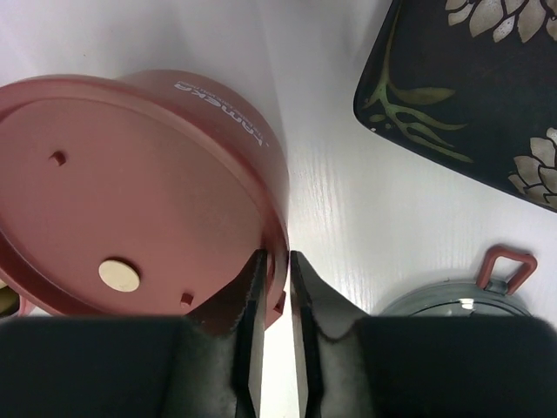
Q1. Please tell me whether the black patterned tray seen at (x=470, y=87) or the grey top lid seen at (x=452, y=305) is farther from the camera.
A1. The grey top lid

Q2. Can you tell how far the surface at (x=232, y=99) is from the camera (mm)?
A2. 177 mm

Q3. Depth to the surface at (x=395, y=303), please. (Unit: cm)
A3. 28.8 cm

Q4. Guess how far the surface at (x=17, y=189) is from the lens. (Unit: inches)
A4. 5.7 in

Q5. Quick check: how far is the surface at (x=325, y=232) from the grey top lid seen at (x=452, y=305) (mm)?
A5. 118 mm

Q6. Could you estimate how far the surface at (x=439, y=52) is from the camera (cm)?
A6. 18.5 cm

